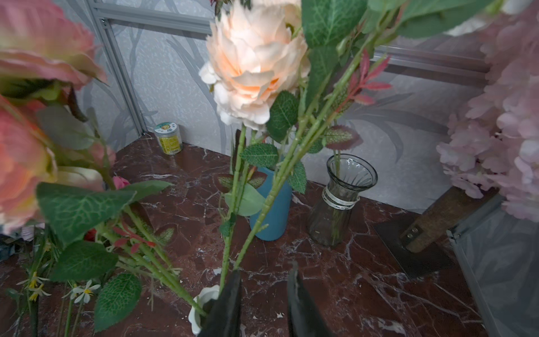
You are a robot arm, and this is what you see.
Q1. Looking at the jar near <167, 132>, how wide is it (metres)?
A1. Probably around 0.076 metres.

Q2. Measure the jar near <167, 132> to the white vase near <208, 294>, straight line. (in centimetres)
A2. Roughly 57.0 centimetres in a straight line.

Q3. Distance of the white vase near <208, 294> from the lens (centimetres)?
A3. 24.5 centimetres, roughly.

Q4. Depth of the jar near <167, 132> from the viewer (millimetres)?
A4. It's about 668 millimetres away.

